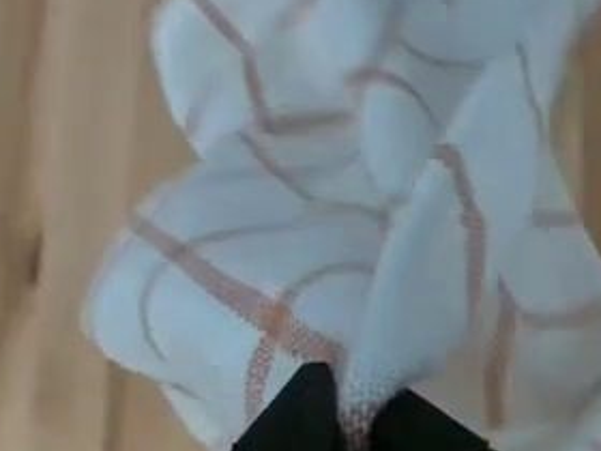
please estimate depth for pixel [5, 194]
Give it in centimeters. Approximately 38 centimeters.
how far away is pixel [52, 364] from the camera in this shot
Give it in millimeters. Approximately 359 millimeters.
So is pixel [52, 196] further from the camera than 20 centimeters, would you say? Yes.
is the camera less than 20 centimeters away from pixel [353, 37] No.
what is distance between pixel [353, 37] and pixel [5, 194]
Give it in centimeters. Approximately 20 centimeters.
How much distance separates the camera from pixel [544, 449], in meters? Approximately 0.28 meters.
